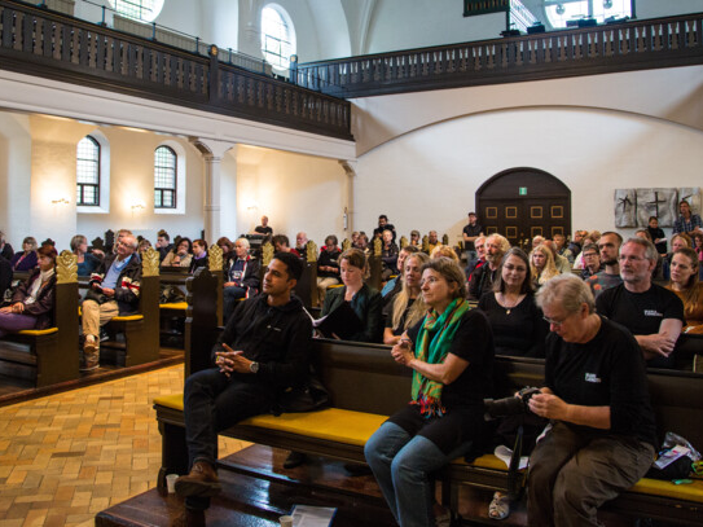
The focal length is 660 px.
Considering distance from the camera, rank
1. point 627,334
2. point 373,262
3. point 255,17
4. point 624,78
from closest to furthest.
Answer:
point 627,334, point 373,262, point 624,78, point 255,17

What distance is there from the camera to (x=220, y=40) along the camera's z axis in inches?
664

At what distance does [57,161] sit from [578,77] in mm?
11510

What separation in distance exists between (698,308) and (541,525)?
235cm

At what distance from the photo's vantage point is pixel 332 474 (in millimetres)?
4012

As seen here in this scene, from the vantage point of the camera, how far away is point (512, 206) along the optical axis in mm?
15926

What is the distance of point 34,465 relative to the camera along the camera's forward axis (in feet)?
13.6

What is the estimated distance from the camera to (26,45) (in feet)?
31.3

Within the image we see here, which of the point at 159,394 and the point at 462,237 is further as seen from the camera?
the point at 462,237

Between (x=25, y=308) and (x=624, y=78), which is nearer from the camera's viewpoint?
(x=25, y=308)

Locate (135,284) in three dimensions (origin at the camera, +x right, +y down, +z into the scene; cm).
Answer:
(-232, 22, 694)

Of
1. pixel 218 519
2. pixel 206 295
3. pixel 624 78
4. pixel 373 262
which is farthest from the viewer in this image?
pixel 624 78

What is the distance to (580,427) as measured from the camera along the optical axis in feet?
9.03

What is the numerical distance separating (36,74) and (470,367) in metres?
9.10

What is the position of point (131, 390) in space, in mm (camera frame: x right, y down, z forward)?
(-2068, 1192, 6071)

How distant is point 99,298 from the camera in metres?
6.90

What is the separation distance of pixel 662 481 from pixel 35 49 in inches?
398

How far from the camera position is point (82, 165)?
50.5 feet

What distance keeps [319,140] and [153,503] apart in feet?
42.8

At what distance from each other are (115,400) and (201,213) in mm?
12963

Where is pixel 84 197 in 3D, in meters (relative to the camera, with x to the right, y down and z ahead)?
(-6.41, -1.59, 15.46)

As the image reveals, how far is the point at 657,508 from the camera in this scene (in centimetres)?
257
